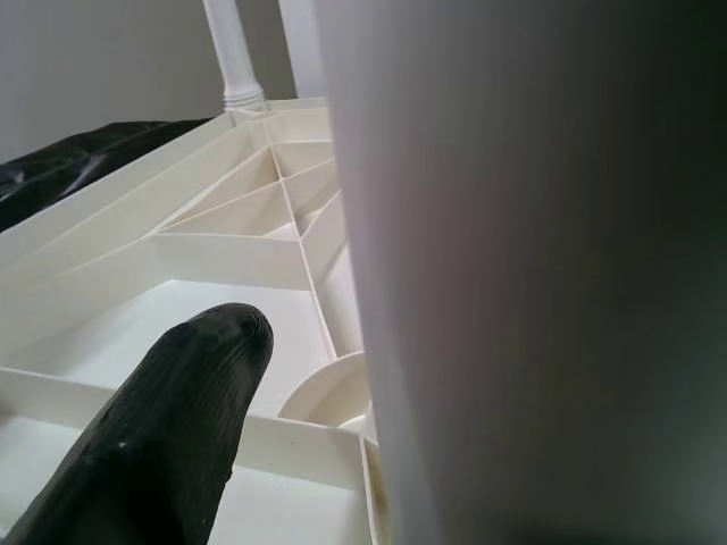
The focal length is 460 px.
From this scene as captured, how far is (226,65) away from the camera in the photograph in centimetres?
46.6

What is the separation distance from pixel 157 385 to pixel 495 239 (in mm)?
51

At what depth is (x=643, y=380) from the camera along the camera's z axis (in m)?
0.049

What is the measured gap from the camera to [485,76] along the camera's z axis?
0.046m

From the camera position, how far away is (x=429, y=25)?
64 mm

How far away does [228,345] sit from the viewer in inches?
3.07

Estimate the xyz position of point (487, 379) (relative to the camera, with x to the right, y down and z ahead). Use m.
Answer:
(0.016, 0.014, 0.058)

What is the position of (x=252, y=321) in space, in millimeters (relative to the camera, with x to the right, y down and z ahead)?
(-21, 11, 88)

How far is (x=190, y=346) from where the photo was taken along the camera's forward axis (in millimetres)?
73

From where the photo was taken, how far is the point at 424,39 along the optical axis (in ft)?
0.231

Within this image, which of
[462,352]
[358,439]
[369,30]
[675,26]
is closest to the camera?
[675,26]

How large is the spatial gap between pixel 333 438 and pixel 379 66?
111mm

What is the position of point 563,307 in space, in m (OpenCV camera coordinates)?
(0.022, 0.004, 0.049)

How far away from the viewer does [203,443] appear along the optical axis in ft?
0.217

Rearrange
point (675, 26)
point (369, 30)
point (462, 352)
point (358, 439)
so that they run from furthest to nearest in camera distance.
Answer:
point (358, 439), point (369, 30), point (462, 352), point (675, 26)

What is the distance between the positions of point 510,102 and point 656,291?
24 mm

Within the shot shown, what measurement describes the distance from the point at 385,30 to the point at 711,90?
61 millimetres

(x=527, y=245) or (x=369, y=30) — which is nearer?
(x=527, y=245)

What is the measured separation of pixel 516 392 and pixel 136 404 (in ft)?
0.165

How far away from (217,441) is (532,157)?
2.33 inches

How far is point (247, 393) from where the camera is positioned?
0.081 metres

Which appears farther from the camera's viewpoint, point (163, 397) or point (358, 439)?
point (358, 439)
